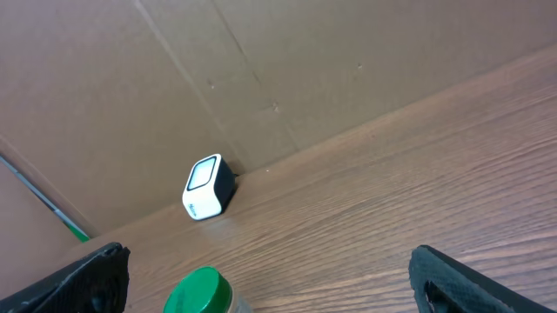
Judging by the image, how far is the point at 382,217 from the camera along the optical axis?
1.161 ft

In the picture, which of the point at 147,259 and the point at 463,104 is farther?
the point at 147,259

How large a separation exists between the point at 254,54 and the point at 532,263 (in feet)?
1.697

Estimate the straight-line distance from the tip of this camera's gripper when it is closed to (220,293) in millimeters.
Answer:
203

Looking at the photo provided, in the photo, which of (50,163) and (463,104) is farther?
(50,163)

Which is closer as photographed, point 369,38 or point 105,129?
point 369,38

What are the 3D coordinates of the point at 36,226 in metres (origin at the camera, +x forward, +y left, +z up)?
(0.929, 0.798, -0.237)

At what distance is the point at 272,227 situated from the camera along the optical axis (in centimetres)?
45.7

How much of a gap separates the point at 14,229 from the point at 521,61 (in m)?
1.374

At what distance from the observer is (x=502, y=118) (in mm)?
392

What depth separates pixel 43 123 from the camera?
756 mm

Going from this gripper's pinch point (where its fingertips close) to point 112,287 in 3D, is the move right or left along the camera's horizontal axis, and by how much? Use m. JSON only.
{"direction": "left", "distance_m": 0.047}

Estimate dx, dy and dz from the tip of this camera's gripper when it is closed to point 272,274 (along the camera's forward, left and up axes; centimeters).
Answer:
(27.3, 0.4, -12.1)

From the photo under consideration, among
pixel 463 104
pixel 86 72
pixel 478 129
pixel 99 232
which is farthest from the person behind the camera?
pixel 99 232

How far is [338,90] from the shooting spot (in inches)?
22.92

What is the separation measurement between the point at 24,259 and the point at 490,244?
3.906 feet

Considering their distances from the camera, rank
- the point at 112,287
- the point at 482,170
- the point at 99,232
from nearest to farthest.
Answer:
1. the point at 112,287
2. the point at 482,170
3. the point at 99,232

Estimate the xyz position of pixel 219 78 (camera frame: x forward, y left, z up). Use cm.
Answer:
(60.7, 12.1, 16.5)

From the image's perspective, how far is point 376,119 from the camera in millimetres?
590

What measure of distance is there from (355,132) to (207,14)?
1.241ft

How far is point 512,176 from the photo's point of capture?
30.7 centimetres

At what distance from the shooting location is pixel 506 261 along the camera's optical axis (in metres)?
0.239

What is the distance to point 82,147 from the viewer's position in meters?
0.774

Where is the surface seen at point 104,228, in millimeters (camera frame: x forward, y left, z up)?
(938, 575, -244)

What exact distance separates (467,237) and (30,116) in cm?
98.9

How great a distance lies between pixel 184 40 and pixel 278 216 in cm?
40.4

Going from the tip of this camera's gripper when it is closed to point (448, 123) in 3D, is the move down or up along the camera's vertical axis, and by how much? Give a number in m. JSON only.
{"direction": "up", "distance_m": 0.087}
